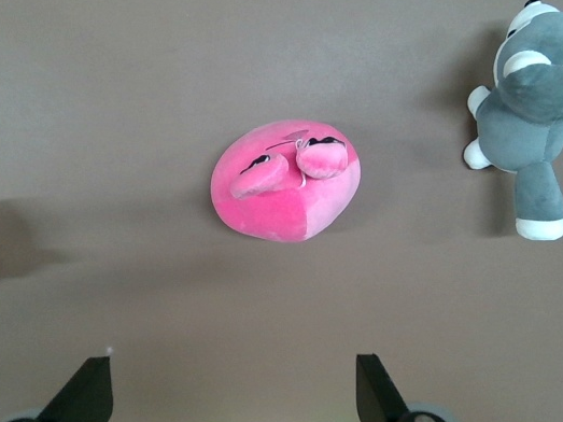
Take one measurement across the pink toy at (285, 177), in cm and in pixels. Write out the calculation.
Physical size ≈ 14.4 cm
Opposite edges: (285, 121), (285, 241)
Size in the image = 241 − 121 = 120 px
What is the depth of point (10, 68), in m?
0.58
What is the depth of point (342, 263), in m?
0.62
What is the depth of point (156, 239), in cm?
62.2
